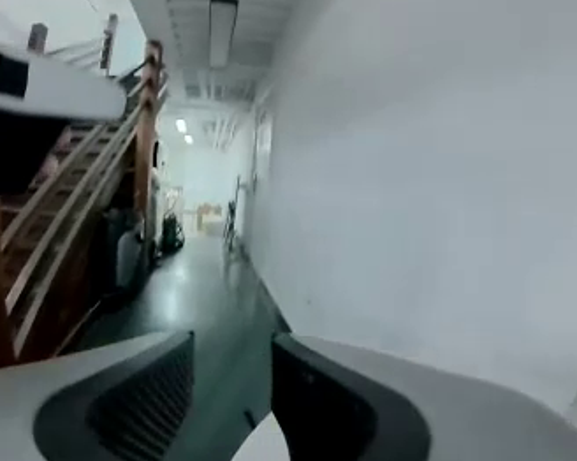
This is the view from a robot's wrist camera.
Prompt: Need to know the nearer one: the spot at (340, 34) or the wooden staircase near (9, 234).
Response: wooden staircase near (9, 234)

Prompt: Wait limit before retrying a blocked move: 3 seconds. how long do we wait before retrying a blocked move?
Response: Wait 3 seconds before retrying.

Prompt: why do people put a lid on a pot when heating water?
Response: The lid traps heat and steam, so the water boils sooner.

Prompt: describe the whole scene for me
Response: The view looks down a long indoor corridor with a shiny dark green floor and a plain white wall on the right. Stairs with wooden railings rise on the left, and some items are stored along the sides toward the bright far end. Parts of a white and black gripper show at the edges of the frame.

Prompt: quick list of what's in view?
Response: Stairs, railings, white wall, green floor, ceiling lights, gripper fingers

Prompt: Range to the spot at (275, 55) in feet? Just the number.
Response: 8.5

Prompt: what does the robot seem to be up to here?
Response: It looks like the gripper is open and empty while facing down a hallway, with no clear handling task under way.

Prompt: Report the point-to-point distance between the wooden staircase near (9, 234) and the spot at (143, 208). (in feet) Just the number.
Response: 6.0

